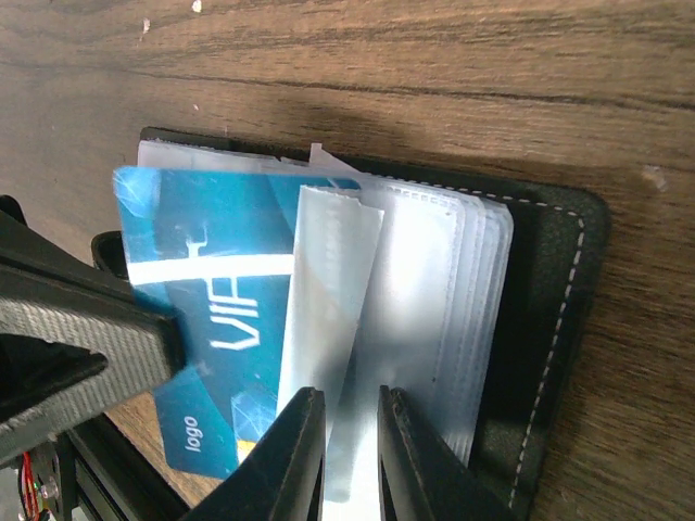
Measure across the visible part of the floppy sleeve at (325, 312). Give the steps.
Physical size ≈ 1.6 cm
Edge pixels: (288, 306), (359, 319)
Apparent size = √((359 − 288)² + (319 − 306)²) = 72 px
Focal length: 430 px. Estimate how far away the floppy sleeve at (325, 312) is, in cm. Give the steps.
Distance = focal length × physical size ÷ apparent size = 430 × 1.6 ÷ 72 = 9.6 cm
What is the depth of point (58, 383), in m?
0.110
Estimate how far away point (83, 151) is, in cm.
20.4
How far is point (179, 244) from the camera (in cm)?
9.3
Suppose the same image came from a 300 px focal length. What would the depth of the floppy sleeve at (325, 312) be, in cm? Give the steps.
Distance = focal length × physical size ÷ apparent size = 300 × 1.6 ÷ 72 = 6.7 cm
